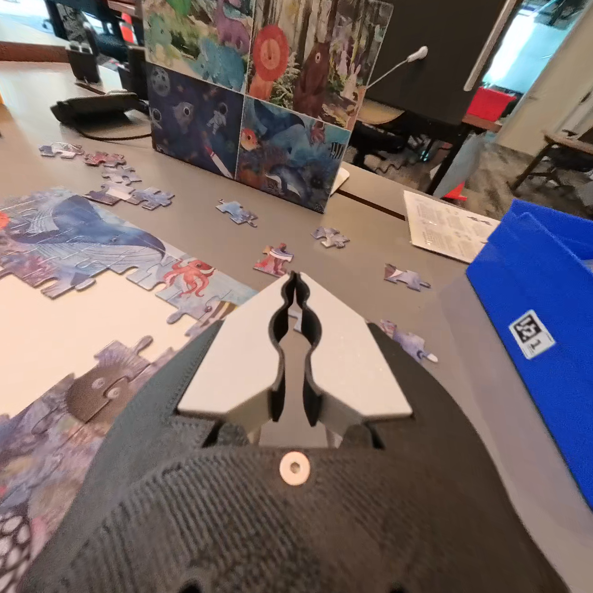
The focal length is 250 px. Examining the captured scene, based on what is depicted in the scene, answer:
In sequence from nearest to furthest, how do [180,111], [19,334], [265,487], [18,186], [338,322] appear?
1. [265,487]
2. [338,322]
3. [19,334]
4. [18,186]
5. [180,111]

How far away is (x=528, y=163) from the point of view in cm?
477.5

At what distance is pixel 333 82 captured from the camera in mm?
297

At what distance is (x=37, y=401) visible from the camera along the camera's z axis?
5.88 inches

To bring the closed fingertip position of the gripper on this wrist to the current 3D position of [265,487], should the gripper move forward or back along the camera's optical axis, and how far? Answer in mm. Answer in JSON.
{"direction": "back", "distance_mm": 106}

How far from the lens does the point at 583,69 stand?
4.455m

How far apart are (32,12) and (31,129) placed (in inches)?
214.37

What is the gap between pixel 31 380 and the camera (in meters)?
0.156

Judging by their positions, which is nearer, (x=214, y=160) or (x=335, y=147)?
(x=335, y=147)

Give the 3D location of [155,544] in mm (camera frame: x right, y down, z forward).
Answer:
(-23, 40, 41)

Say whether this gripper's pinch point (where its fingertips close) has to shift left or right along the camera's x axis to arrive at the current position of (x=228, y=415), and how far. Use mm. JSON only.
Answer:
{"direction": "left", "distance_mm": 17}

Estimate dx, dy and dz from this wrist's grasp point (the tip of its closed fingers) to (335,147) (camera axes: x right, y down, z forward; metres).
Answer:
(0.052, -0.184, 0.179)

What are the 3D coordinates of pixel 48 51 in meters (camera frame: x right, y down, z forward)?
(-0.602, -0.595, 0.603)

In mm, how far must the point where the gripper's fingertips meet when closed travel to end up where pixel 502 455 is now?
208

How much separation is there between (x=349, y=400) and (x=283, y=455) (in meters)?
0.023

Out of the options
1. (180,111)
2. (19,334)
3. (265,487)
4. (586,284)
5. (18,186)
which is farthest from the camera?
(180,111)

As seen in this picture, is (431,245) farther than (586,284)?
Yes

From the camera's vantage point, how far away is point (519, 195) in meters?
3.199

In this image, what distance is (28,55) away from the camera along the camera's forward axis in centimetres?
57.9

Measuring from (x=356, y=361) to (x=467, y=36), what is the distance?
41.2 cm

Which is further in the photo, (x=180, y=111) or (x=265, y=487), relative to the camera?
(x=180, y=111)

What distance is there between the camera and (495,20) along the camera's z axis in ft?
0.894

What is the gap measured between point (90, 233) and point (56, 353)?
5.47 inches

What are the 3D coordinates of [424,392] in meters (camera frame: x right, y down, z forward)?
(0.036, 0.027, 0.069)

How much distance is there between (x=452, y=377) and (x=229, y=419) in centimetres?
23.3

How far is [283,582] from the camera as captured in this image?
0.037m

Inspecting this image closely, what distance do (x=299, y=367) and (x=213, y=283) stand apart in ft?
0.379
